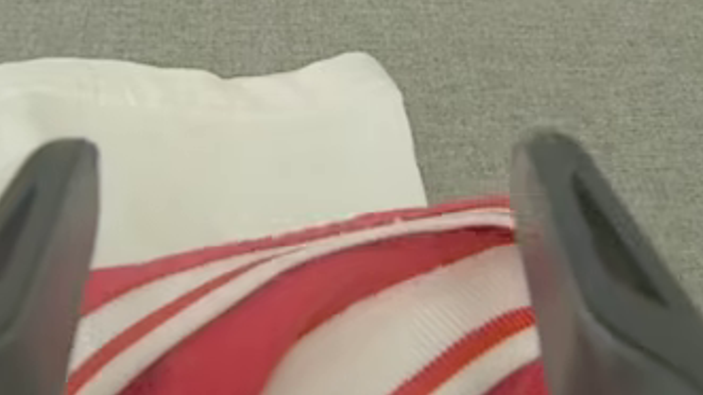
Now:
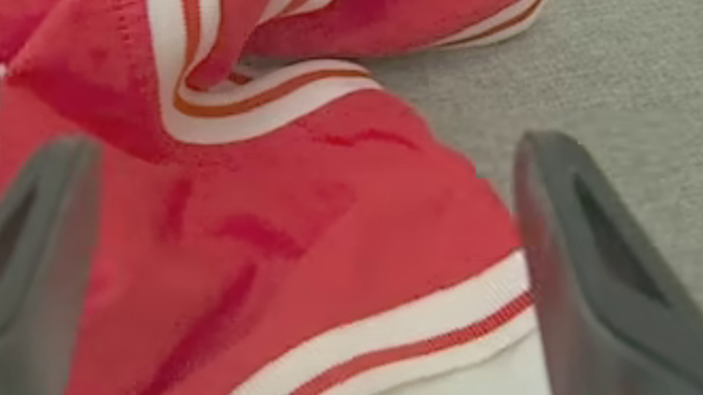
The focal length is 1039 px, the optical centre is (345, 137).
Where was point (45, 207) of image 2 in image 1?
on the gripper
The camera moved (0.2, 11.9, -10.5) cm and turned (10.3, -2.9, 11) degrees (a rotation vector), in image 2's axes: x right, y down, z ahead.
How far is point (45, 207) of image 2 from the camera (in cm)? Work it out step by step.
Match in image 1: it moves with the camera, so can't triangulate
Depth ≈ 10.0 cm
